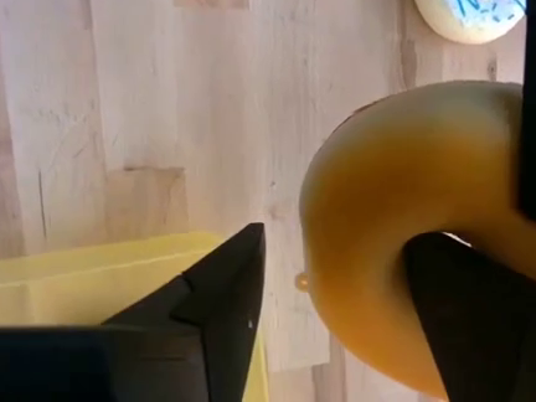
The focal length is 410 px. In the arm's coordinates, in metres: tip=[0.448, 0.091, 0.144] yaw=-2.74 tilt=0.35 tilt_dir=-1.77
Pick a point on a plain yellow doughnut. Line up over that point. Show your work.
Plain yellow doughnut: pixel (382, 205)
Where the gripper would land: (343, 244)
Gap right in the image ≈ 0.000 m
Gap up in the image ≈ 0.014 m
Image right, in the arm's axes = (cos(yaw), sin(yaw)) = (cos(-2.74), sin(-2.74)) = (-0.920, -0.391)
Image up, in the arm's axes = (-sin(yaw), cos(yaw)) = (0.391, -0.920)
Move = gap right · image right + gap up · image up = 0.000 · (-0.920, -0.391) + 0.014 · (0.391, -0.920) = (0.005, -0.013) m
New position = tip + move = (0.448, 0.091) + (0.005, -0.013) = (0.453, 0.078) m
Distance to move = √(0.005² + (-0.013)²) = 0.014 m
Lined up before the move (within 0.02 m)? 0.014 < 0.02, so yes
